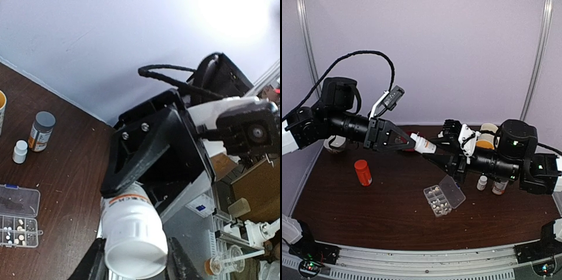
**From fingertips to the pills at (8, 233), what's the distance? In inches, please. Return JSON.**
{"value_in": 14.5}

